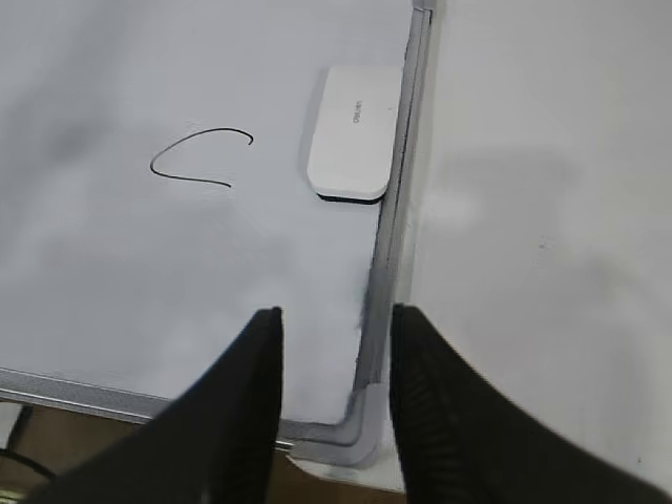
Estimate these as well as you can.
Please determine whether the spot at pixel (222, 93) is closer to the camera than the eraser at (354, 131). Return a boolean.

False

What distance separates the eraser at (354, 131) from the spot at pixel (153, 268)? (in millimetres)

182

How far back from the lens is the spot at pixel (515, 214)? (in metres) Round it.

0.40

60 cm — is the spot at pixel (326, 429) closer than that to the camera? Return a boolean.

True

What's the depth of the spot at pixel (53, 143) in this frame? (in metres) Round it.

0.44

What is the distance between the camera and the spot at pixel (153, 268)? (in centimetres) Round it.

38

